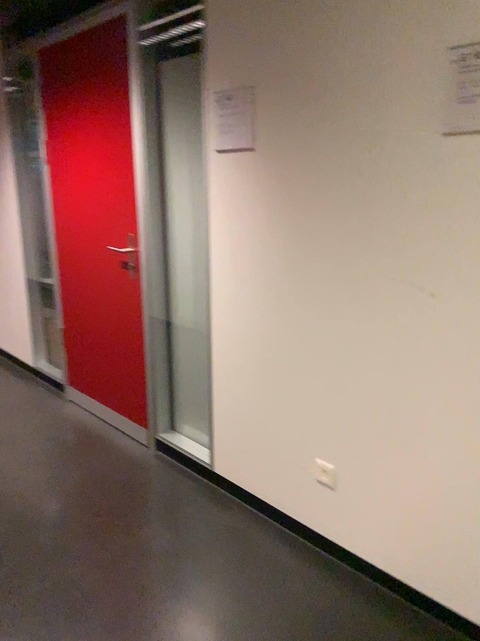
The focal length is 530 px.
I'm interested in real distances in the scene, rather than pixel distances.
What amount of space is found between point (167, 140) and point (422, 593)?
2.06 metres

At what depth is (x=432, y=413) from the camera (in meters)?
1.58

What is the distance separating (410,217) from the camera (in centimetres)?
153

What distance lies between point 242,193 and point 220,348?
0.66m

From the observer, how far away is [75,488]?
246 centimetres

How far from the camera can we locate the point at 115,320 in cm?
290

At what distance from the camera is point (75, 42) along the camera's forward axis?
2713 millimetres

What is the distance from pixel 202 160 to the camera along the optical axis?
230 centimetres

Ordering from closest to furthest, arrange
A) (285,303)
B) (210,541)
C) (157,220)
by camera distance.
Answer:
(285,303)
(210,541)
(157,220)

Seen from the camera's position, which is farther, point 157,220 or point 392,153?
point 157,220

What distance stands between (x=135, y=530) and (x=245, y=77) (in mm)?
1802

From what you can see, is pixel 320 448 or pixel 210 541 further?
pixel 210 541

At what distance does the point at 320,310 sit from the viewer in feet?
6.02

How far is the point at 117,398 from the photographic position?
3.04 metres

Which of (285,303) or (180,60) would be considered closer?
(285,303)

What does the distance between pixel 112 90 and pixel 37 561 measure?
207cm

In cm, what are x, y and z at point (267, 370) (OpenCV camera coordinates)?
(11, 22, 208)

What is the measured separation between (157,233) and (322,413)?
1.21 metres

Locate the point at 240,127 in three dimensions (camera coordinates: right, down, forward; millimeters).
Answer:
(4, -682, 1956)

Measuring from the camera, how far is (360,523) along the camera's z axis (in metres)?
1.87

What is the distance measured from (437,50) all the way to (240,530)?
182cm

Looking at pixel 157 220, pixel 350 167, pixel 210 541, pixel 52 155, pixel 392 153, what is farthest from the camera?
pixel 52 155

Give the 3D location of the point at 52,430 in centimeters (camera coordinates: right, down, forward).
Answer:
(-107, 67, 304)
